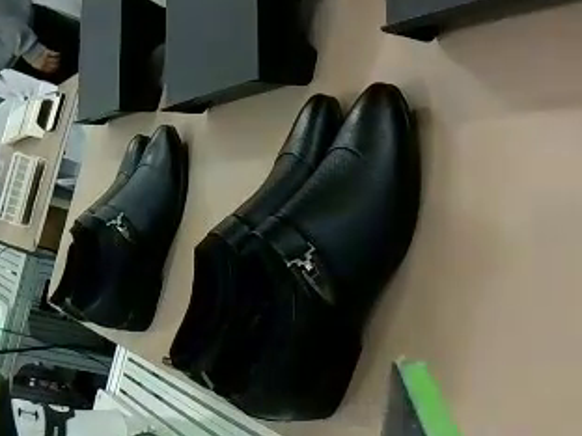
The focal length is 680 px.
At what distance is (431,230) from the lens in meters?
0.490

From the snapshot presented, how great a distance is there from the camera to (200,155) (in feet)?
2.732

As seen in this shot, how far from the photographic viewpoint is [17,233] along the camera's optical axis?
2166 mm

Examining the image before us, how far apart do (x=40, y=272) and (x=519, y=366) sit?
190.8 cm

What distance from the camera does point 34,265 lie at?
2042mm

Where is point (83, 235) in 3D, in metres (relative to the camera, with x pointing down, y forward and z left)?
(0.023, 0.834, 0.264)

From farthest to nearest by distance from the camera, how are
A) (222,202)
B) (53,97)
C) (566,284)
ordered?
1. (53,97)
2. (222,202)
3. (566,284)

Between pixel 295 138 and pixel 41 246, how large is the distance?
65.44 inches

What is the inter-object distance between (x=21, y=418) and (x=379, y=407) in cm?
71.3

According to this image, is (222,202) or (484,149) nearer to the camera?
(484,149)

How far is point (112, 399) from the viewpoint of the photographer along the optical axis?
3.795 feet

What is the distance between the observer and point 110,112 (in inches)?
38.80

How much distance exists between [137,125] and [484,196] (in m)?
0.712

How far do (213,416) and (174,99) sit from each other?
43.4 cm

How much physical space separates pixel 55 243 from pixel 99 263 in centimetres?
138.8

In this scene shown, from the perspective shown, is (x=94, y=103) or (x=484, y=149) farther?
(x=94, y=103)

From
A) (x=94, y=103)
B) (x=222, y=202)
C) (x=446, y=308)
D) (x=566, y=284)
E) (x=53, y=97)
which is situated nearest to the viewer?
(x=566, y=284)

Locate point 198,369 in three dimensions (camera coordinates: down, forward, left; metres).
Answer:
(0.120, 0.520, 0.071)

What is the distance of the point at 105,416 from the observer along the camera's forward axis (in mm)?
1064

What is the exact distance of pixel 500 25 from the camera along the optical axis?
1.573ft

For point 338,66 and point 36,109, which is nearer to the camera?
point 338,66

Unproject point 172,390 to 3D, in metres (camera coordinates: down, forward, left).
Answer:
(0.268, 1.010, 0.177)

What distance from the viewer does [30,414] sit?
3.242 feet
